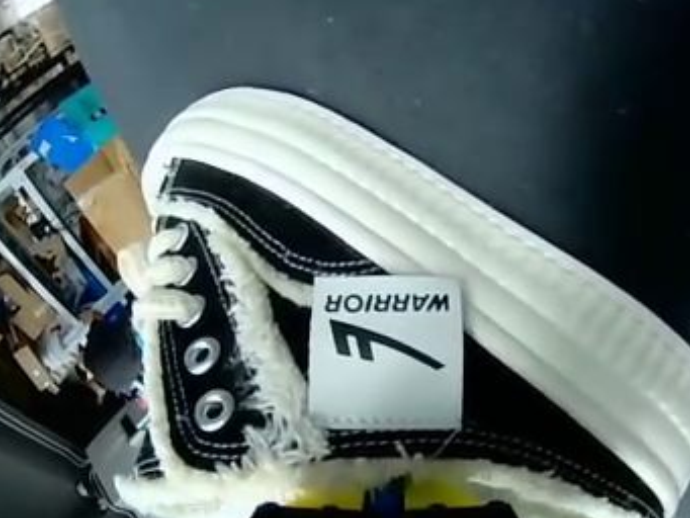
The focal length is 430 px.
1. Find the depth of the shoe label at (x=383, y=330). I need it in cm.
I'd say 9.6 centimetres.
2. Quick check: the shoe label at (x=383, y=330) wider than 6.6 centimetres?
Nope.
